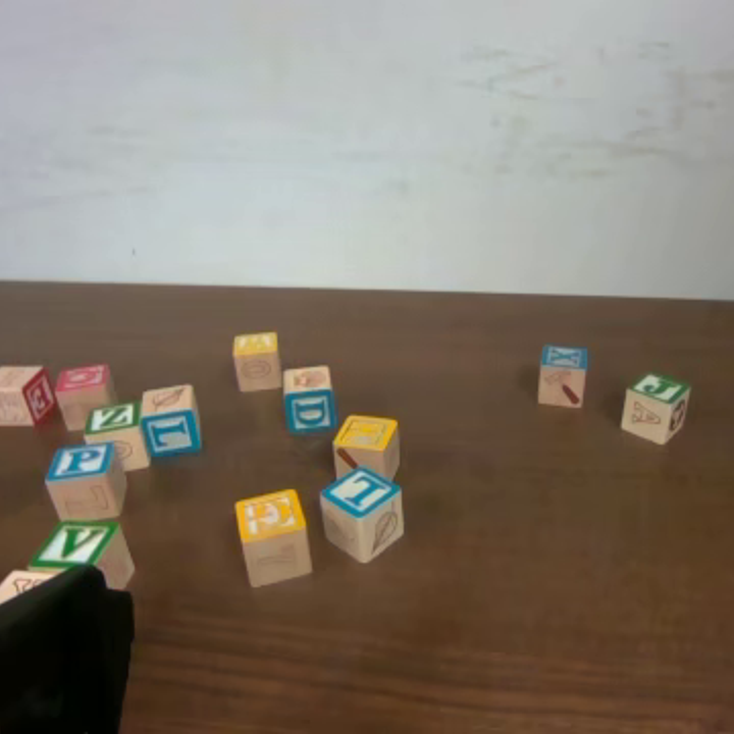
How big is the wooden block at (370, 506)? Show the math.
True size ≈ 4.6 cm
Endpoints: (329, 539), (398, 485)
Size in the image = √((398 − 329)² + (539 − 485)²) = 88 px
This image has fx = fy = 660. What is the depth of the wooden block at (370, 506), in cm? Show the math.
Distance from the camera = focal length × true size ÷ size in the image = 660 × 4.6 ÷ 88 = 34.5 cm
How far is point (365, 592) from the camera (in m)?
0.321
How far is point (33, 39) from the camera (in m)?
0.560
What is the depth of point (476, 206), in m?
0.596
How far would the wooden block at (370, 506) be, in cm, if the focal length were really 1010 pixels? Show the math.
Distance from the camera = focal length × true size ÷ size in the image = 1010 × 4.6 ÷ 88 = 52.8 cm
